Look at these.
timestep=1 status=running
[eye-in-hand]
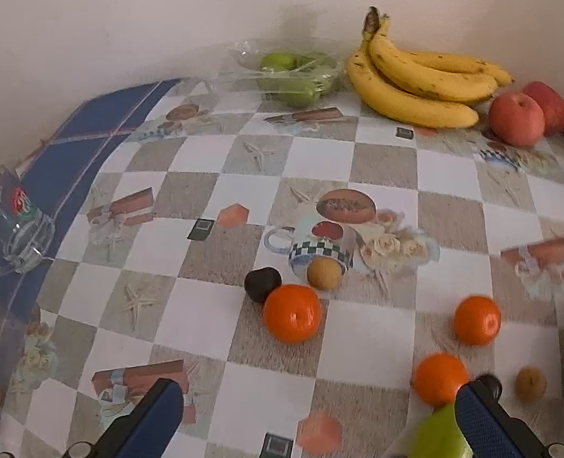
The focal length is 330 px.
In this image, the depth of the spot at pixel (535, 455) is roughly 4.7 centimeters.
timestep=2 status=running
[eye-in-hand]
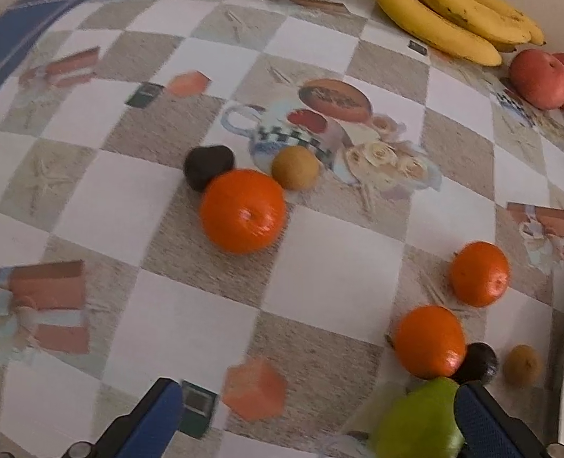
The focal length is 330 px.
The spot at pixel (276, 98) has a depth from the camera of 21.3 centimeters.
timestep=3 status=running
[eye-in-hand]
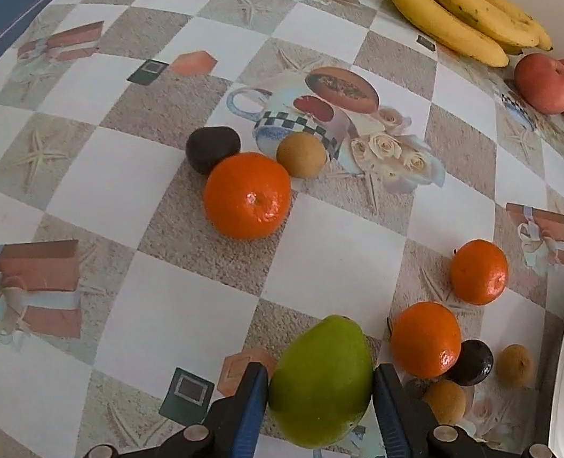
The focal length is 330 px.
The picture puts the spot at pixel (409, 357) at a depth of 13.2 centimeters.
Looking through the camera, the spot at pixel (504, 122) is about 24.0 centimeters away.
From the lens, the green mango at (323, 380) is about 10.0 centimeters away.
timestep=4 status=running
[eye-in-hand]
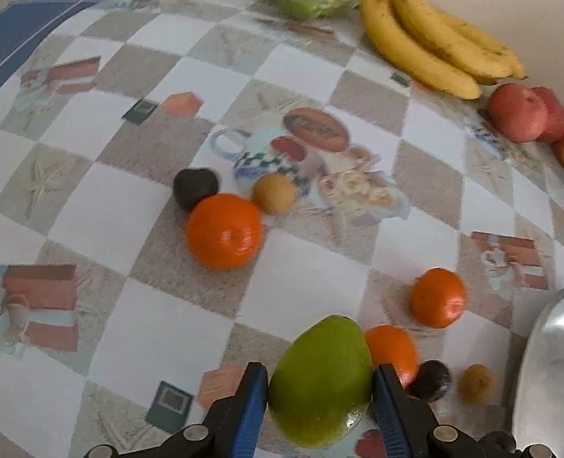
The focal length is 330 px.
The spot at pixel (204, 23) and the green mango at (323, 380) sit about 33.0 centimeters from each other.
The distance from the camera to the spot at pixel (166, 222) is 18.8 centimeters.
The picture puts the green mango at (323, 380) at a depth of 10.0 centimeters.
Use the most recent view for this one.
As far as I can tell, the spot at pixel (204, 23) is 27.9 centimeters from the camera.
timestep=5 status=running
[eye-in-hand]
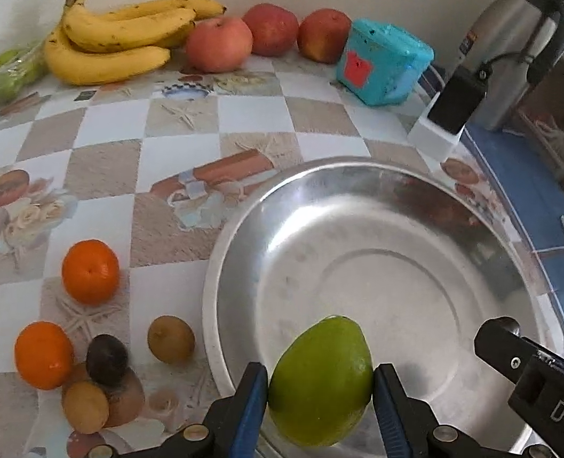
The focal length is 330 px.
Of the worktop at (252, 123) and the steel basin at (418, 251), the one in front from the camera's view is the steel basin.
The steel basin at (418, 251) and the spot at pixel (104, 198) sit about 23.9 centimeters from each other.
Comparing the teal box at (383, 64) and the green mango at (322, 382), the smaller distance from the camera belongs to the green mango.
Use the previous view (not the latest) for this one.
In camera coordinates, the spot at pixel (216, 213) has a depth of 15.9 centimeters.
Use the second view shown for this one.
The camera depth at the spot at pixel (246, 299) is 15.8 centimeters.
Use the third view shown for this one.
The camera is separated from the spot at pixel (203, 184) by 17.1 centimeters.
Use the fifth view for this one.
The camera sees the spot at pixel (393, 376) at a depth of 9.8 centimeters.
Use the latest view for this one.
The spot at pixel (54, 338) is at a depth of 13.3 centimeters.
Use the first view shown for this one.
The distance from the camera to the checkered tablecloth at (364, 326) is 22.5 centimeters.
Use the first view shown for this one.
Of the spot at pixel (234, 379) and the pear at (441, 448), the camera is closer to the pear at (441, 448).
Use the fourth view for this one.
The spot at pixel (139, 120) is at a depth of 21.8 centimeters.
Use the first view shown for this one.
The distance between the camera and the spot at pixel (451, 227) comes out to 26.5 centimeters.
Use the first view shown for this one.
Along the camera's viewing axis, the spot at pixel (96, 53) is 51.6 centimeters out.
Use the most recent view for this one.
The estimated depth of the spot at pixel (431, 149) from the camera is 31.3 centimeters.
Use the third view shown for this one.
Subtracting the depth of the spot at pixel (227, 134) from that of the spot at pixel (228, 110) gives 3.2 centimeters.
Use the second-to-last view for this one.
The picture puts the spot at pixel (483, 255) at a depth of 22.5 centimeters.
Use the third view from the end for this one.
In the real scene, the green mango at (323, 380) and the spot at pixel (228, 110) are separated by 16.1 centimeters, point to point.
